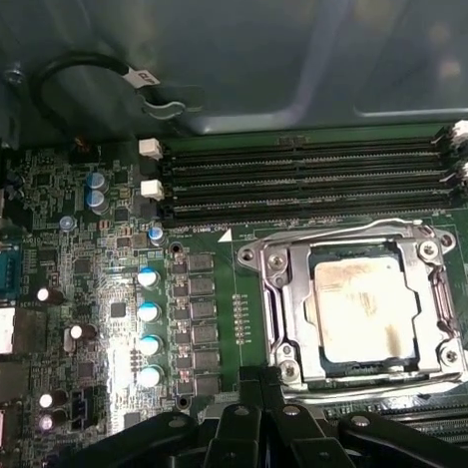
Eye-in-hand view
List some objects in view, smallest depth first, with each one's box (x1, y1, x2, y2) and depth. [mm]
1. black cable: [30, 52, 186, 146], 137 mm
2. blue capacitor: [138, 334, 163, 356], 163 mm
3. blue capacitor: [137, 301, 161, 323], 166 mm
4. blue capacitor: [137, 266, 160, 289], 170 mm
5. blue capacitor: [148, 225, 166, 246], 175 mm
6. blue capacitor: [86, 191, 109, 216], 178 mm
7. blue capacitor: [86, 172, 109, 194], 181 mm
8. black RAM slot: [174, 189, 449, 212], 188 mm
9. black RAM slot: [165, 195, 454, 227], 188 mm
10. black RAM slot: [173, 171, 446, 197], 189 mm
11. black RAM slot: [173, 180, 445, 206], 189 mm
12. black RAM slot: [165, 138, 437, 165], 190 mm
13. black RAM slot: [164, 145, 440, 171], 192 mm
14. black RAM slot: [167, 158, 445, 187], 193 mm

